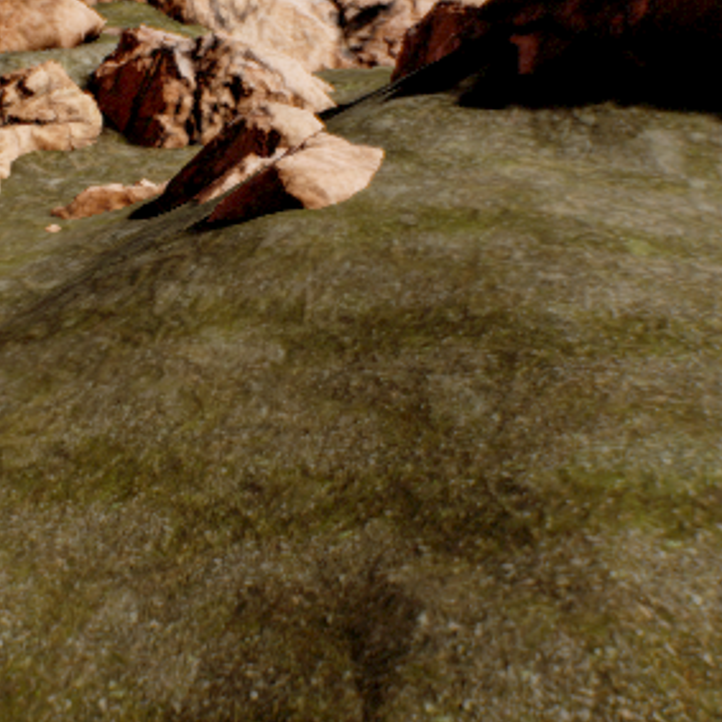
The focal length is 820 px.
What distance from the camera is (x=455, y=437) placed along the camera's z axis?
34.1ft

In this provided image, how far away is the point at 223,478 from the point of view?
10538 millimetres

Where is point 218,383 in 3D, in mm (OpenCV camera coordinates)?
(-2138, 309, 12054)

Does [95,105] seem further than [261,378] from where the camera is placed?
Yes

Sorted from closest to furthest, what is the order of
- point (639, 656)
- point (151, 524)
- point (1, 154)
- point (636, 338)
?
point (639, 656), point (151, 524), point (636, 338), point (1, 154)

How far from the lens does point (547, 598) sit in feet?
26.1

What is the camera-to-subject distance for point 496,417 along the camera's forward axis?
10.5 m

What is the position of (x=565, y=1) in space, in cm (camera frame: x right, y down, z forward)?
(515, -933, 2139)

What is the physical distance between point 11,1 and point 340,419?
4301 cm

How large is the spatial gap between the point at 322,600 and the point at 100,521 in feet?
10.6

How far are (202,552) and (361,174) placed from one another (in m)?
9.77

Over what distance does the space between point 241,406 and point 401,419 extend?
228cm

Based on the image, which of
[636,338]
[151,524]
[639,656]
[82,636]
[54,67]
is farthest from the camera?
[54,67]

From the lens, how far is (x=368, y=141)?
19331mm

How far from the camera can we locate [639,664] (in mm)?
7284

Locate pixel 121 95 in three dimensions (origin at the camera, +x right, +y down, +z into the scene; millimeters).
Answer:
(-11862, -13221, 37949)

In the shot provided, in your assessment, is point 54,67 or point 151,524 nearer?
point 151,524

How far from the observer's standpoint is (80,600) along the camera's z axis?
30.1 feet

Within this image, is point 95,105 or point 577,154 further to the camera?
point 95,105

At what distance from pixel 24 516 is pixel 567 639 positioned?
657cm

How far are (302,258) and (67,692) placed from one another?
8055 mm

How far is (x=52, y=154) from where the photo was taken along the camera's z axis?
108 ft

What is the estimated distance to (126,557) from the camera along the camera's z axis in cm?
965
